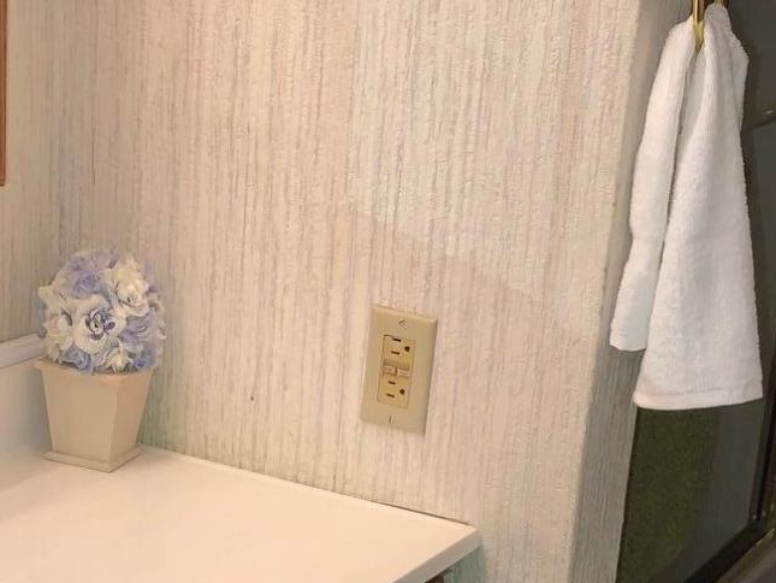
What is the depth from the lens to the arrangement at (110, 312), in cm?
194.6
